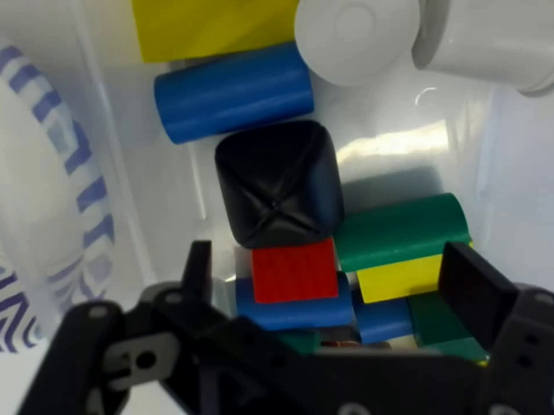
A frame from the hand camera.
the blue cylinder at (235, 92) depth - 16.3 centimeters
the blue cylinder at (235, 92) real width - 2.8 centimeters
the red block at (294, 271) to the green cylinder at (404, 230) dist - 5.7 centimeters
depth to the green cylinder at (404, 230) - 20.4 centimeters
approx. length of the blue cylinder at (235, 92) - 5.9 centimeters
